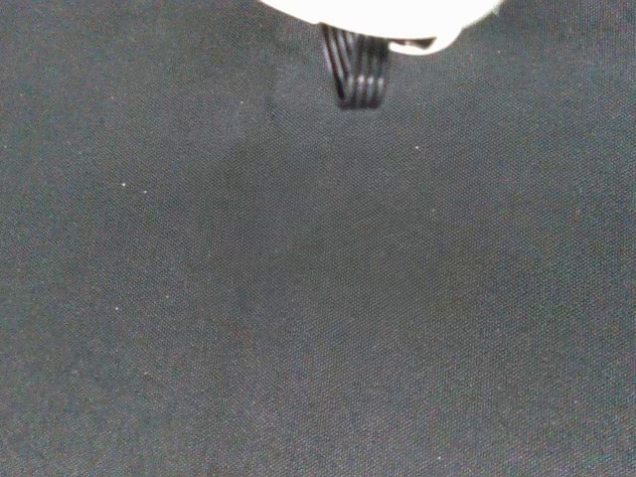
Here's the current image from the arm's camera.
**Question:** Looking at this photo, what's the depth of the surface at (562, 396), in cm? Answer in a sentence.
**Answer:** Relative to the camera, the surface at (562, 396) sits at a depth of 16.6 cm.

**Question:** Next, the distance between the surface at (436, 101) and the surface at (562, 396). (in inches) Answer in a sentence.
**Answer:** The 3D distance between the surface at (436, 101) and the surface at (562, 396) comes to 3.6 in.

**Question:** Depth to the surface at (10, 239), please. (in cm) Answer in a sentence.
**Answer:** The depth of the surface at (10, 239) is 18.7 cm.

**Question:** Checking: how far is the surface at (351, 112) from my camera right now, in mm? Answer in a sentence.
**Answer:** From the lens, the surface at (351, 112) is about 185 mm away.

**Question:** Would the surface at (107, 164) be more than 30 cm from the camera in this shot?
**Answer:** No.

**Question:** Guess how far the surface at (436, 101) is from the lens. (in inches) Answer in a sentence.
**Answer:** Seen from the camera, the surface at (436, 101) lies at a depth of 7.2 in.

